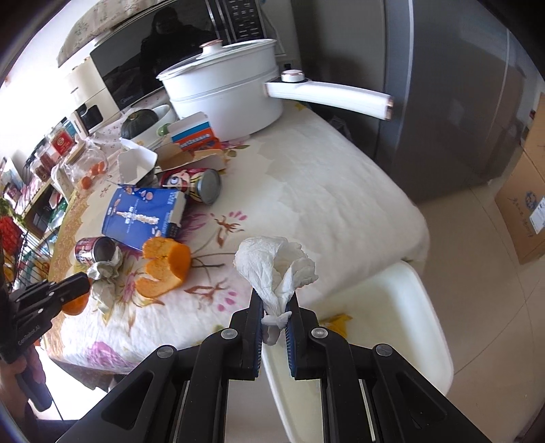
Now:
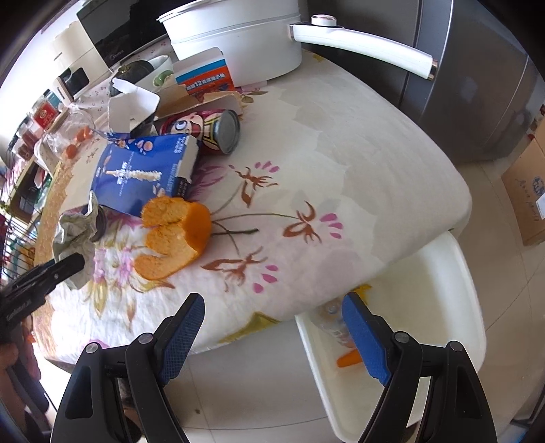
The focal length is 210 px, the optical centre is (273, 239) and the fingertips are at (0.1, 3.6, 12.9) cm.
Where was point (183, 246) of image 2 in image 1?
[171, 274]
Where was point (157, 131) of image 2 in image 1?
[158, 180]
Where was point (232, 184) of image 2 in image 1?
[211, 229]
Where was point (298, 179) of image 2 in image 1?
[259, 226]
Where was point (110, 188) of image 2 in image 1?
[120, 226]
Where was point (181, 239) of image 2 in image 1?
[169, 269]
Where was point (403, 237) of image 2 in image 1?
[343, 271]
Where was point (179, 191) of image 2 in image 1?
[171, 233]
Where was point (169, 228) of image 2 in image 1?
[163, 260]
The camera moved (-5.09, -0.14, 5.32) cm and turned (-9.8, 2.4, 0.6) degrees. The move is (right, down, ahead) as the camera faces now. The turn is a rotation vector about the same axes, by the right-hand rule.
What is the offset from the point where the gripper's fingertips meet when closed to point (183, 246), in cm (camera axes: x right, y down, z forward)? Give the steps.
Match in image 1: (171, 274)
Lens distortion: too large to triangulate
Estimated depth ≈ 17.0 cm
Right of the camera ≈ -7.9 cm
Down from the camera ≈ 0.6 cm
Offset = (right, down, depth) - fingertips = (-7.9, 0.6, 17.0) - (0.1, 3.6, 12.9) = (-8.0, -3.0, 4.1) cm
Would the fingertips close on that exact spot? no
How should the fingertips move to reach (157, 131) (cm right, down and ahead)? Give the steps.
Match in image 1: (158, 180)
Lens distortion: too large to triangulate
Estimated depth ≈ 20.8 cm
Right of the camera ≈ -14.5 cm
Down from the camera ≈ -13.6 cm
Offset = (right, down, depth) - fingertips = (-14.5, -13.6, 20.8) - (0.1, 3.6, 12.9) = (-14.6, -17.2, 7.9) cm
Would the fingertips close on that exact spot? no
